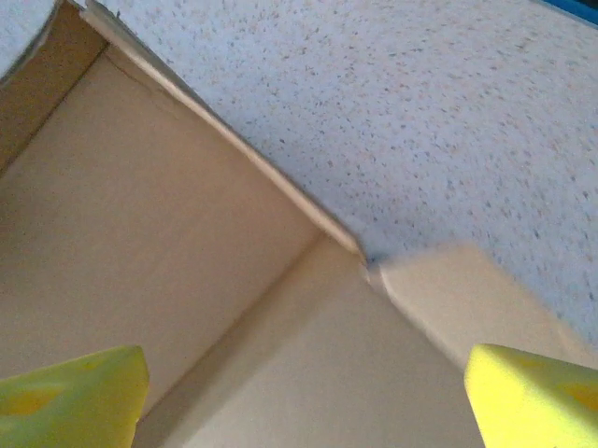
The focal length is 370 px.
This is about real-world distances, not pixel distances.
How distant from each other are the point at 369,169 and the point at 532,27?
0.166 meters

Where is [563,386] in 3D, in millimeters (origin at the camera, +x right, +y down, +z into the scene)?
(50, 30, 69)

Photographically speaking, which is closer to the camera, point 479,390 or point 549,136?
point 479,390

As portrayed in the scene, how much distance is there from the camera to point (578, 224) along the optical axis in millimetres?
263

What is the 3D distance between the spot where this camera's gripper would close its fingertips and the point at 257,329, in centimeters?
17.6

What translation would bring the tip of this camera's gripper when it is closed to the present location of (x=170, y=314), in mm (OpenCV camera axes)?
(-94, 27, 167)

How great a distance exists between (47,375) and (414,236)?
236mm

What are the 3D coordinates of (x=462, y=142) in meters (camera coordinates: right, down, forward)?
(0.121, -0.064, 0.270)

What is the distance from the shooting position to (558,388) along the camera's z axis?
0.067 meters

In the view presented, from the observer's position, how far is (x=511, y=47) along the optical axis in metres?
0.274

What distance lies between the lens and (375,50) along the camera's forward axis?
278 mm

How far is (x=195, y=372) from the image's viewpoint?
0.263 m

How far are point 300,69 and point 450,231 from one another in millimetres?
166

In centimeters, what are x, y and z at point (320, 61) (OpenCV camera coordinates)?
(1.5, -12.8, 27.9)

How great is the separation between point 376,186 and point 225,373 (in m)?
0.174

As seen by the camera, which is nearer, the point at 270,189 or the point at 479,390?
the point at 479,390

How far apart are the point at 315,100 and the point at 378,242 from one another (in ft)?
0.384

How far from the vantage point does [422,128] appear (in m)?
0.272

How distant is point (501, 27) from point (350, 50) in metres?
0.116

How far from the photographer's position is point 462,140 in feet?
0.887

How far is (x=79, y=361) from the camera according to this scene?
0.266 ft

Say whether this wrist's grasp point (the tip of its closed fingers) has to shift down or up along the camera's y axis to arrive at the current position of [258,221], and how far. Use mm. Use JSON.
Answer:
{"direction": "up", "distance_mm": 39}

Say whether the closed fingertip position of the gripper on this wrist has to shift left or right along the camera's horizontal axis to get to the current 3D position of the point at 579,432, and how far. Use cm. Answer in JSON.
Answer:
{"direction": "right", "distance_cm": 4.3}

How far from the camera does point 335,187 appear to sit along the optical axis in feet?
0.891

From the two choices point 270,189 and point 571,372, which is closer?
point 571,372
